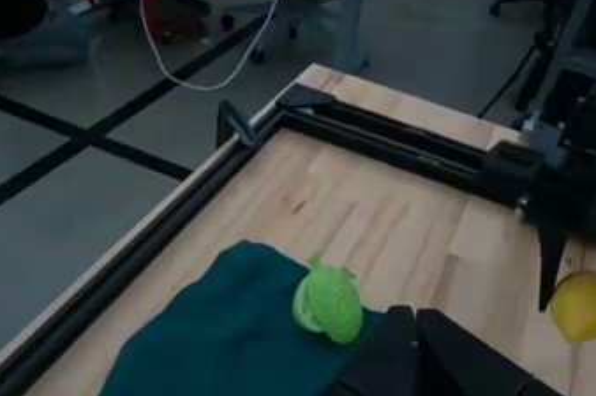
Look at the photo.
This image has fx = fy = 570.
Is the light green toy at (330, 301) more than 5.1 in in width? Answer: Nope.
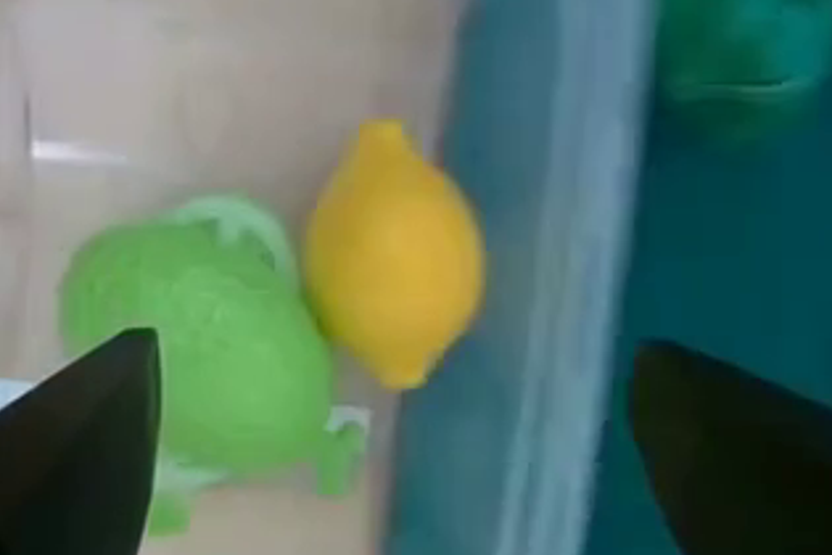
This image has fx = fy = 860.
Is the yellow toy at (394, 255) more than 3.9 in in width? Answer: Nope.
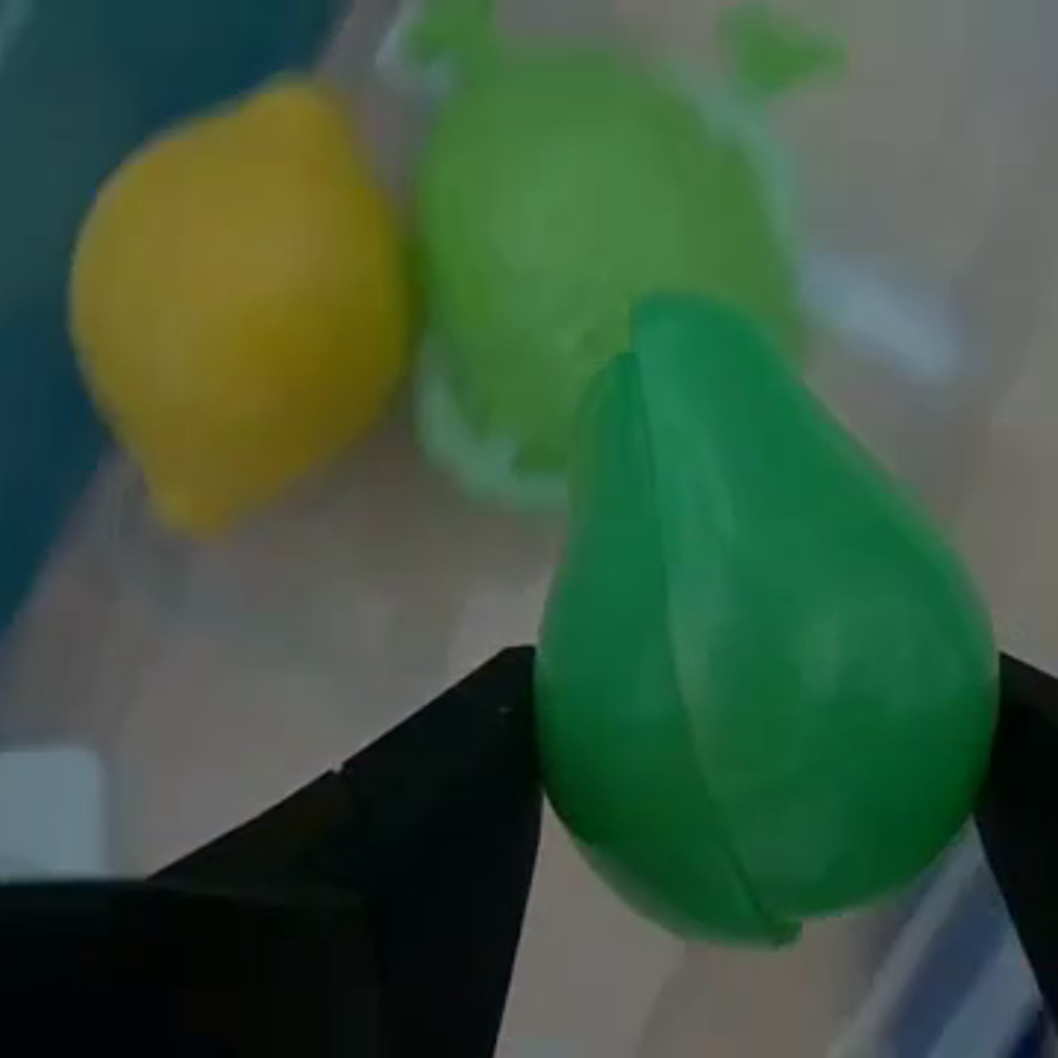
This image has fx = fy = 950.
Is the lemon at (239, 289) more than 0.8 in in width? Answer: Yep.
